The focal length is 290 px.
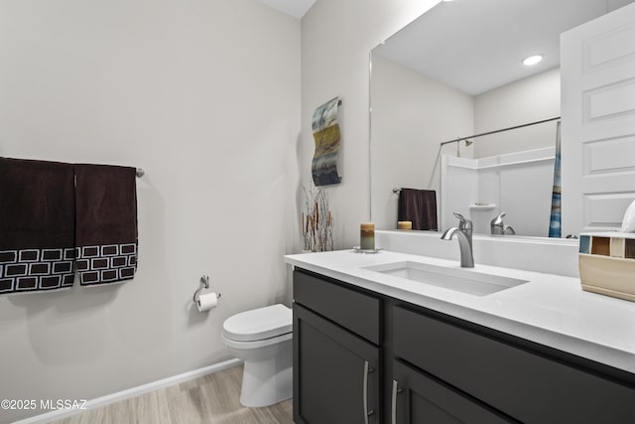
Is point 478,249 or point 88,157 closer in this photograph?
point 478,249

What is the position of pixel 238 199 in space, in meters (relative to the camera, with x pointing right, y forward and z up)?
(-0.57, 2.12, 0.09)

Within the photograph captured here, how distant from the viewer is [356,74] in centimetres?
182

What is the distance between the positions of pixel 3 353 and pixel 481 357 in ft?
6.99

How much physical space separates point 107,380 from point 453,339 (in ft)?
6.41

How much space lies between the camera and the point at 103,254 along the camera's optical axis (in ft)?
5.20

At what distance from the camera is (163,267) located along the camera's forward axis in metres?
1.85

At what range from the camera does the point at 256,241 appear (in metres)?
2.21

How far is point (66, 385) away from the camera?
5.20 feet

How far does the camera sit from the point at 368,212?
1764mm

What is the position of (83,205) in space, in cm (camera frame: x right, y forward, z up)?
(-125, 156, 4)

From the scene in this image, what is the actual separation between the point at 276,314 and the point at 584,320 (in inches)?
63.3

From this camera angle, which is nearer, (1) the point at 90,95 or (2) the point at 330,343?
(2) the point at 330,343

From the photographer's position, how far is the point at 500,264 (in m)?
1.14

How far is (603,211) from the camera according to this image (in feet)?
2.97

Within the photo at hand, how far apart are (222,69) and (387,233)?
161 centimetres

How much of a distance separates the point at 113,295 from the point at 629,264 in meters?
2.21

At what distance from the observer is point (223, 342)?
1.65 meters

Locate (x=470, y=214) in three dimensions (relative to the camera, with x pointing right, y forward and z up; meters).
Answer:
(0.68, 1.29, -0.01)

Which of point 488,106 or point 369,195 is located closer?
point 488,106

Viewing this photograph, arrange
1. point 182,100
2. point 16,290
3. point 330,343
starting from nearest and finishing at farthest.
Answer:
point 330,343, point 16,290, point 182,100

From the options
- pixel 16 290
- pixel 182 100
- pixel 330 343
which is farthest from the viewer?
pixel 182 100

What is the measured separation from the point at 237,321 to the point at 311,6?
2322 millimetres
